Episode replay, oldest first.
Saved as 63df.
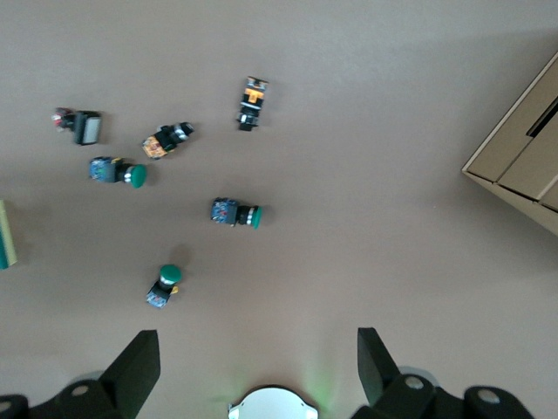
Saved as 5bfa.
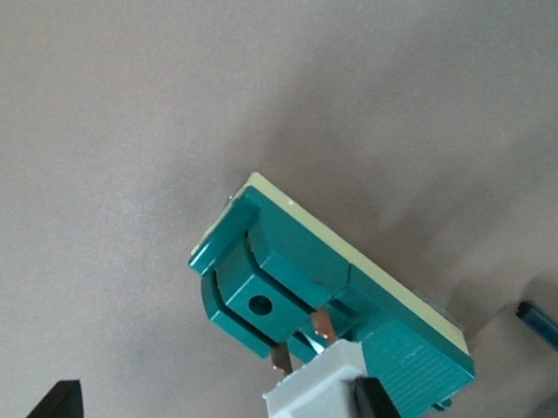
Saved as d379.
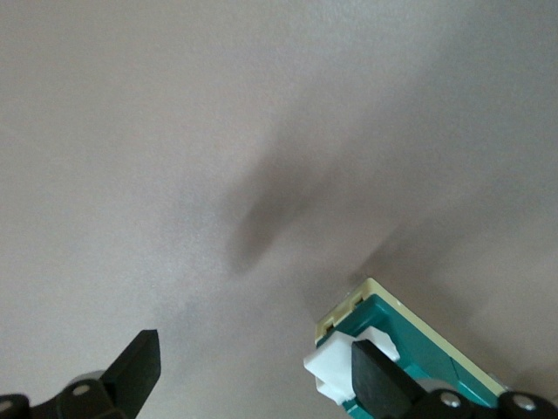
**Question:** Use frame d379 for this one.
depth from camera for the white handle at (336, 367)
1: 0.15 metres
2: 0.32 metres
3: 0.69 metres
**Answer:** 1

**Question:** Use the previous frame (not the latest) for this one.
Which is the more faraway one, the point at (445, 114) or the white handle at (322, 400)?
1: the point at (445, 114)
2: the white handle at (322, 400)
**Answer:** 1

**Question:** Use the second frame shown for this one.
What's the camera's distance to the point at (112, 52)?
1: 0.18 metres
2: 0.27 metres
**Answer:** 1

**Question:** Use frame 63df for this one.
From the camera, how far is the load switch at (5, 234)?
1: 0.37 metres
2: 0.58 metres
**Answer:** 2

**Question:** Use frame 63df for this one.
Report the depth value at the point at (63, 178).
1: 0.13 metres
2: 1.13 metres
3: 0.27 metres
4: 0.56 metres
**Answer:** 4

